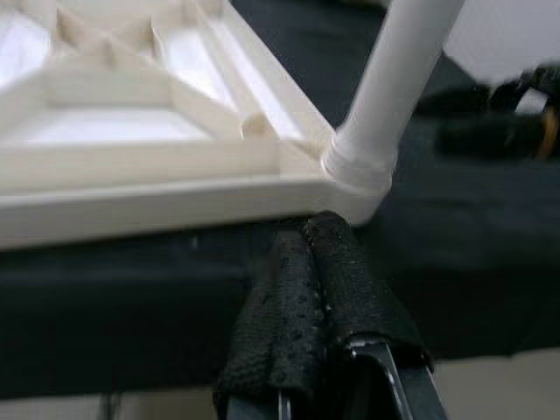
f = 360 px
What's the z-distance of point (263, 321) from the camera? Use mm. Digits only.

60

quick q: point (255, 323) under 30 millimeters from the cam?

no

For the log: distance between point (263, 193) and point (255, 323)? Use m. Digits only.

0.133

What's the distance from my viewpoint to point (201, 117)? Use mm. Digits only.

260

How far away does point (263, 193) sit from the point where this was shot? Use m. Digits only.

0.191

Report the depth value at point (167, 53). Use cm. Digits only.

37.6

